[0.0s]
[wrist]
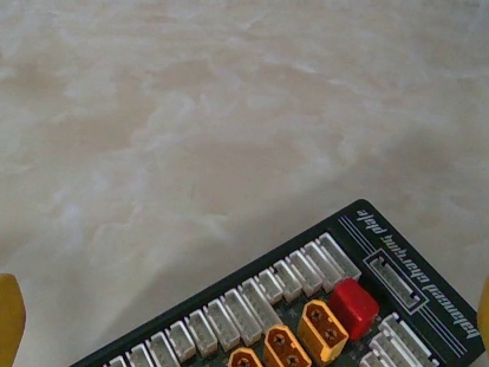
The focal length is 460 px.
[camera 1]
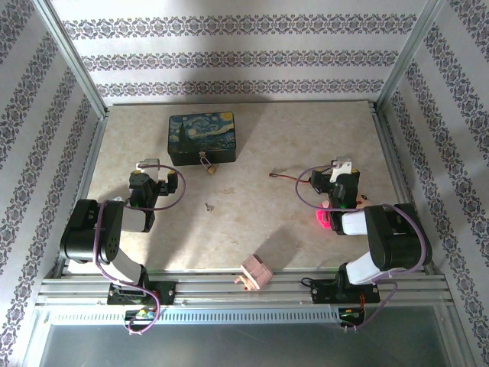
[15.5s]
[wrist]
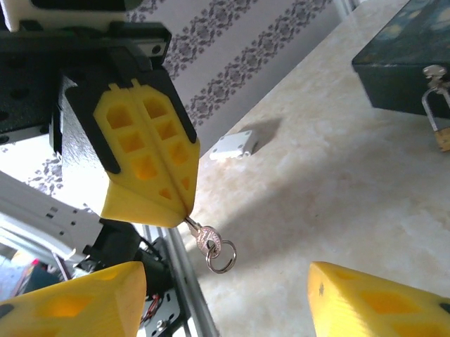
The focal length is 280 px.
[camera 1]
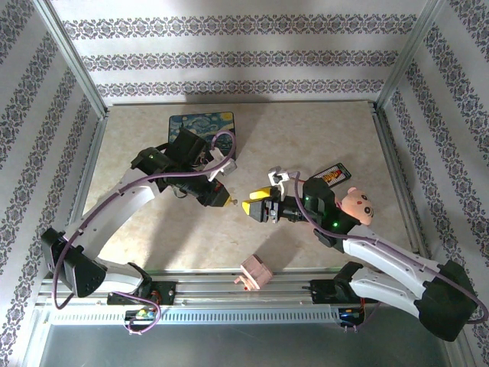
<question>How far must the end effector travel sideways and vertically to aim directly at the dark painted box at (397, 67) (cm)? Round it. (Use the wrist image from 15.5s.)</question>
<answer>The offset is 21 centimetres right and 4 centimetres up.</answer>
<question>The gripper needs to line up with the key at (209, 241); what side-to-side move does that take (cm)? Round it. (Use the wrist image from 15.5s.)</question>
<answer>About 1 centimetre left.</answer>
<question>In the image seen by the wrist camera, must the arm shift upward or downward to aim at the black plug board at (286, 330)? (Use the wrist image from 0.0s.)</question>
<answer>Down, in its own frame.</answer>
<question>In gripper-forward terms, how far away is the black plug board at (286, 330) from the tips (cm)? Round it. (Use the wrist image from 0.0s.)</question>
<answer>Something like 3 centimetres.</answer>
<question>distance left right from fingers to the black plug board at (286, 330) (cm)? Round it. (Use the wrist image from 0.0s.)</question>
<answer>About 1 centimetre right.</answer>
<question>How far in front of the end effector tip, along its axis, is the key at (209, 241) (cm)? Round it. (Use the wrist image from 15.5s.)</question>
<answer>The key at (209, 241): 3 centimetres.</answer>
